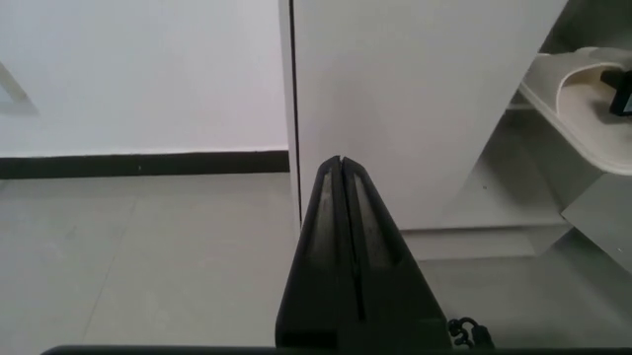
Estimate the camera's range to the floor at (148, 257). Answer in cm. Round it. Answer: 70 cm
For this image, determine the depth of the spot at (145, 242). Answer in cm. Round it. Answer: 72 cm
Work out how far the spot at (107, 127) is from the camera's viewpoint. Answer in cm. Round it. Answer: 73 cm
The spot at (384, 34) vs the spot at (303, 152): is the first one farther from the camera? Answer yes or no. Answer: no
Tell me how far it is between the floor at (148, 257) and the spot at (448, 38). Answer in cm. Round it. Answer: 70 cm
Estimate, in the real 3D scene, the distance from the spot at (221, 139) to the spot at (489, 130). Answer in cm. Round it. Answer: 57 cm
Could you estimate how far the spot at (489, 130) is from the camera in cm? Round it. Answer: 42 cm
